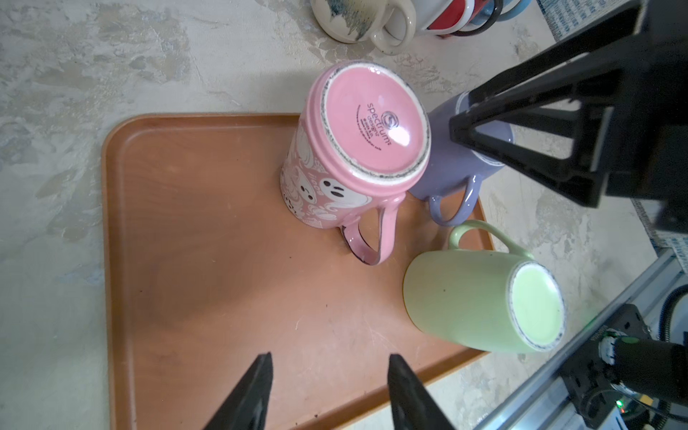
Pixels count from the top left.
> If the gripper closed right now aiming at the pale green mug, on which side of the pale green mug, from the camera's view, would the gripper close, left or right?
left
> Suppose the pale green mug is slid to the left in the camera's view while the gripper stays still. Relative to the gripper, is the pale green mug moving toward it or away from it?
toward it
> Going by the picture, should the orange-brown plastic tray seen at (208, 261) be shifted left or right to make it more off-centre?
left
